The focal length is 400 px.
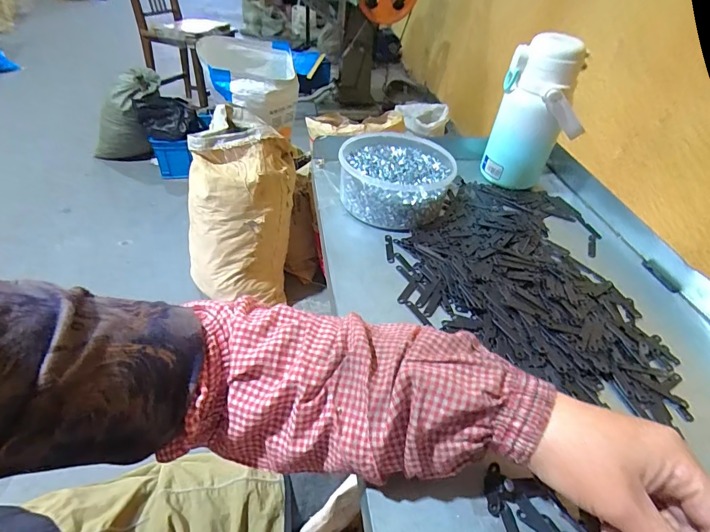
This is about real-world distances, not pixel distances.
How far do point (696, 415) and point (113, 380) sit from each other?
44.8 cm

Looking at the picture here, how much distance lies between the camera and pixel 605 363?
0.365 meters

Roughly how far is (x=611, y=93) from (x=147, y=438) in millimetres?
1908

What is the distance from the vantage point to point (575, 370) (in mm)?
355

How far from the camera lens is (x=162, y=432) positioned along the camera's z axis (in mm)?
248

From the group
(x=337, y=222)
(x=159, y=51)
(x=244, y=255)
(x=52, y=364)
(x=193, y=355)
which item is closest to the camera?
(x=52, y=364)

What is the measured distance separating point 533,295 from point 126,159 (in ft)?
7.195

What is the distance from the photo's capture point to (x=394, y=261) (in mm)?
459

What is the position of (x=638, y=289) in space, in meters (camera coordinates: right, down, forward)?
(0.323, 0.027, 0.456)

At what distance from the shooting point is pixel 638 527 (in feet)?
0.696

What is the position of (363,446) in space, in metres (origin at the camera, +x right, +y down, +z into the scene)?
(0.005, 0.111, 0.247)

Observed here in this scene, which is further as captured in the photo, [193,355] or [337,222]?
[337,222]

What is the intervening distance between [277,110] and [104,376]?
142.3 cm

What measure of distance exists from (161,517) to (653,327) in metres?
0.557

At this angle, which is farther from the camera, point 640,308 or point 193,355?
point 640,308

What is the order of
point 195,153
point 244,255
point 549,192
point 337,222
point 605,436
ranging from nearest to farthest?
point 605,436 < point 337,222 < point 549,192 < point 195,153 < point 244,255

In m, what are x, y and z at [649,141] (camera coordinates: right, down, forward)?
(0.975, -0.412, 1.326)

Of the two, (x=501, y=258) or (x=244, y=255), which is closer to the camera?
(x=501, y=258)

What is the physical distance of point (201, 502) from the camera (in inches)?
18.08

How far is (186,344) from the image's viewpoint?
25.3 centimetres

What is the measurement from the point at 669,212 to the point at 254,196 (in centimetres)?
126.6

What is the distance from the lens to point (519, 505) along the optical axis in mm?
276

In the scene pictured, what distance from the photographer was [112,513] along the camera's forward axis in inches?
16.32
